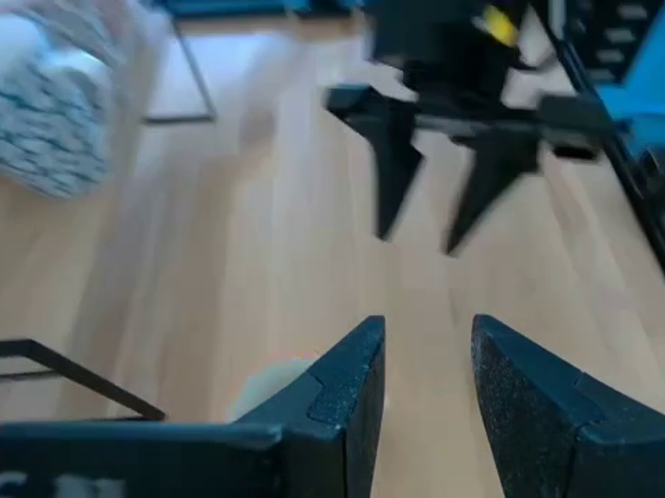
| the mug at [25, 103] left-right relation to gripper | Left. |
| TCP advance needed to reach the mug at [25, 103] | 198 mm. |
| Up or down in image to aim the jaws at the mug at [25, 103] | Up. |
